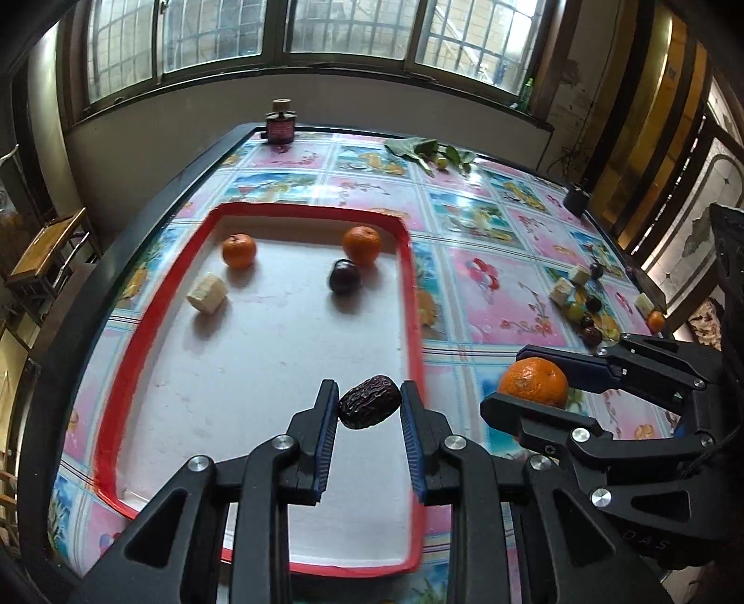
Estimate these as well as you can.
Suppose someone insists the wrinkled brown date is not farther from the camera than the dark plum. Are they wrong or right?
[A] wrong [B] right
B
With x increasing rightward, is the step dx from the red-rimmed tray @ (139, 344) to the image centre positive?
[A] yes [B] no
A
